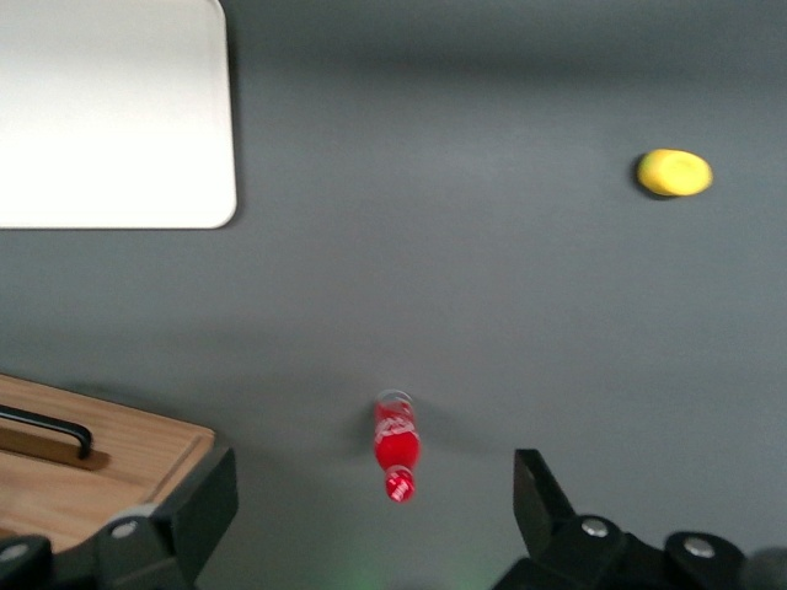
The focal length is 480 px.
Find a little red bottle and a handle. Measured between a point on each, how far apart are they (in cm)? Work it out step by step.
Little red bottle: at (397, 443), depth ≈ 52.4 cm
Handle: at (71, 429), depth ≈ 49.1 cm
Difference in the image plane ≈ 34.2 cm
Depth difference = 52.4 - 49.1 = 3.3 cm
Distance = √(difference in the image plane² + depth difference²) = √(34.2² + 3.3²) = 34.4 cm
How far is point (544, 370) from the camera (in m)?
0.65
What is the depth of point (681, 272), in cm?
63.0
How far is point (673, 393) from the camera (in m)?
0.67
